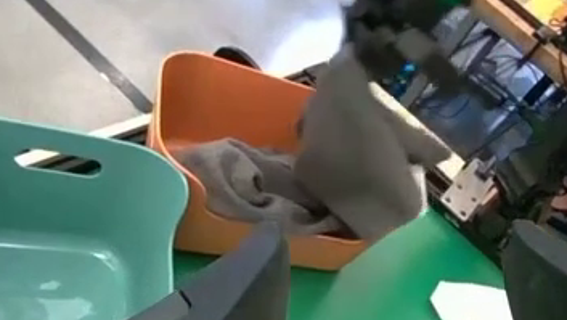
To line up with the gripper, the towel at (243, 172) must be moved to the right in this image.
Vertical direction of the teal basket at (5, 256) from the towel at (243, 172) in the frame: down
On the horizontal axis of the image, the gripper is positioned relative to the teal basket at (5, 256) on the right.
